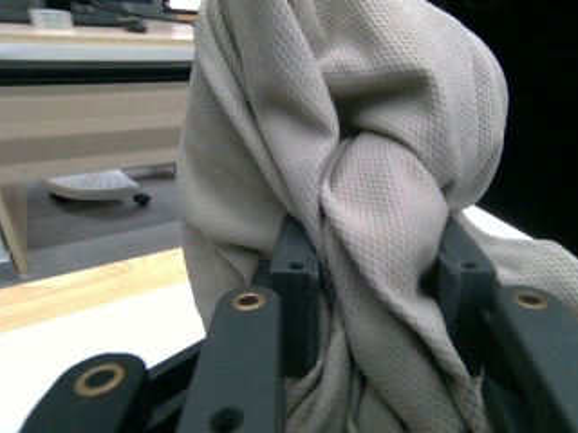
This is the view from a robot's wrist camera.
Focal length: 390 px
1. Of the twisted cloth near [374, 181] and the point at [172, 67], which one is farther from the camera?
point at [172, 67]
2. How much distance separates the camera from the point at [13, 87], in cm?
114.5
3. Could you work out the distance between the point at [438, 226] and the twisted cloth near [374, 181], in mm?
16
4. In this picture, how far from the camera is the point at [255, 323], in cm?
6.5
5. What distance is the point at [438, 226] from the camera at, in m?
0.079
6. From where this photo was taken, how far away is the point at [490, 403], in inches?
2.6
